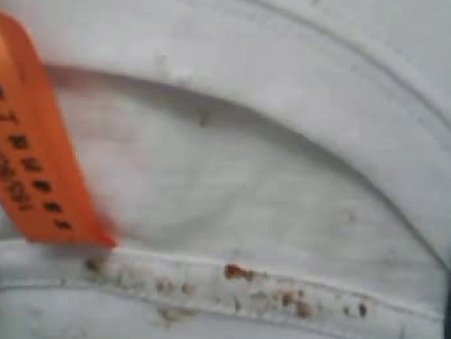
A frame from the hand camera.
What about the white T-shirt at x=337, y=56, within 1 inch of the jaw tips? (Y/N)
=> N
